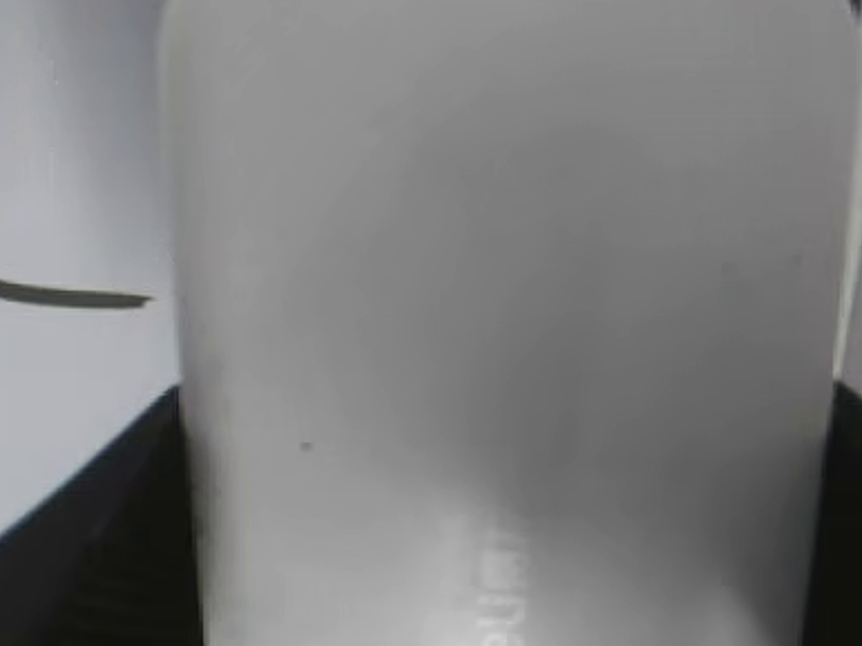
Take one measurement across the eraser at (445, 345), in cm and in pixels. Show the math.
Physical size ~ 5.9 cm
Endpoints: (182, 345), (831, 345)
Apparent size = 831 - 182 = 649 px
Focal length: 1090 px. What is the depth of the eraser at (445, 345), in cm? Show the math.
Depth = focal length * physical size / apparent size = 1090 * 5.9 / 649 = 9.9 cm
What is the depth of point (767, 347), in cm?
9.9
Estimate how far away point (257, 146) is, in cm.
9.2
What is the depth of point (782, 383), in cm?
10.1
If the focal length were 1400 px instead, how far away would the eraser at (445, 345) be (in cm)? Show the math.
Depth = focal length * physical size / apparent size = 1400 * 5.9 / 649 = 12.7 cm
